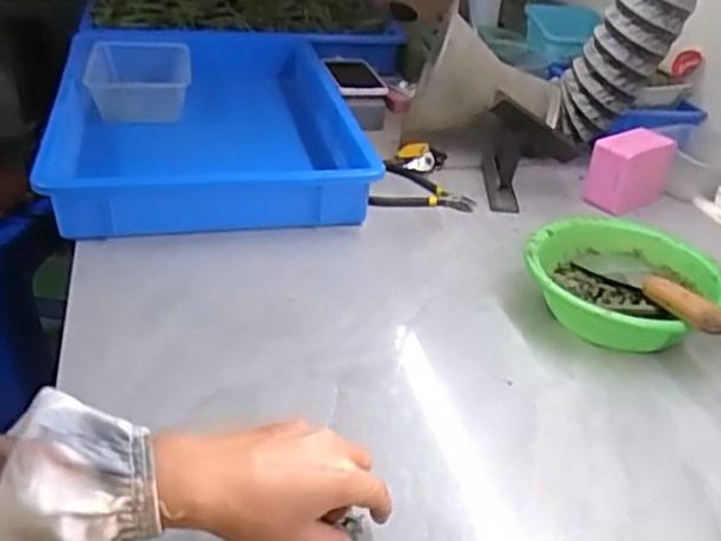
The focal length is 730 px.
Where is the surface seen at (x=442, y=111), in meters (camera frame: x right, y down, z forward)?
(0.119, -0.229, 1.047)

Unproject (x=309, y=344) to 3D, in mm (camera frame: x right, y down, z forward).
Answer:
(-48, 70, 693)

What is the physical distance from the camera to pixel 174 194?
0.80m

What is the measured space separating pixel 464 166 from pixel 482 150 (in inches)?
1.52

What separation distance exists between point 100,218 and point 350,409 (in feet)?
1.23

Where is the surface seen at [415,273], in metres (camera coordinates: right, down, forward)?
(0.061, 0.003, 0.815)

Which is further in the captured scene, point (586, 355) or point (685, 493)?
point (586, 355)

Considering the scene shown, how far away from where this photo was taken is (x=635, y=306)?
0.71m

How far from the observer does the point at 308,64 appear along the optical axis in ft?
4.17

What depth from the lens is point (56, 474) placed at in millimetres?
349

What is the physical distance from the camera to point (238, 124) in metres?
1.10

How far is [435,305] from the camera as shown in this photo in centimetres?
75.7

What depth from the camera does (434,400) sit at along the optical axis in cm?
62.7

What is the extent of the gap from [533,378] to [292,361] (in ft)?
0.73

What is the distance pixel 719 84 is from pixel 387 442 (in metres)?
0.87

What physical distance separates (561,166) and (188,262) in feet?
1.87

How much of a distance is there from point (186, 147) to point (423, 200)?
372 mm

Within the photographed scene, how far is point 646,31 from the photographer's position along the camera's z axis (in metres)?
0.94

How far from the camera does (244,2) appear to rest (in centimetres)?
132.9

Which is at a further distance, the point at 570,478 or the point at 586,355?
the point at 586,355

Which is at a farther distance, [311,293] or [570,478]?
[311,293]

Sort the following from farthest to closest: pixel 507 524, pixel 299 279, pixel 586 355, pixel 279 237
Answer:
1. pixel 279 237
2. pixel 299 279
3. pixel 586 355
4. pixel 507 524

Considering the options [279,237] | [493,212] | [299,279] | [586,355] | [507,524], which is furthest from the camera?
[493,212]
